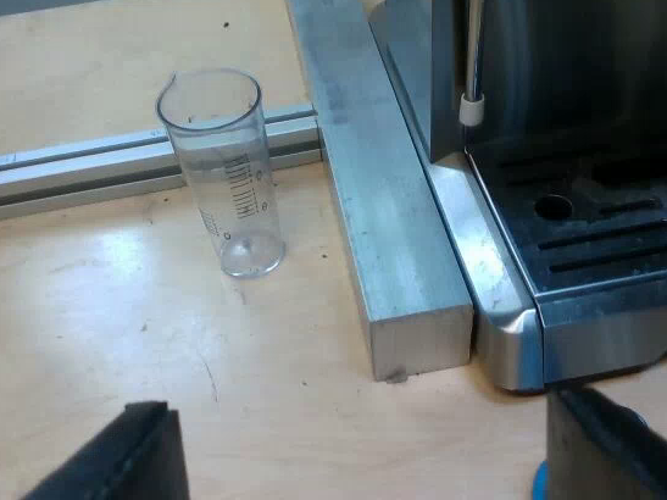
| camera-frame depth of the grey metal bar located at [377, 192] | 408 mm |
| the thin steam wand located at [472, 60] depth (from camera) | 372 mm |
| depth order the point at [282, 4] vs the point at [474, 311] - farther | the point at [282, 4] |
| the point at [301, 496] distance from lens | 344 mm |
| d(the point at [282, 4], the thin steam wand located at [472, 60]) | 331 mm |
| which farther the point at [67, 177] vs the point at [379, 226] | the point at [67, 177] |
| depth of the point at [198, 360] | 404 mm |
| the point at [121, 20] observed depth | 665 mm |
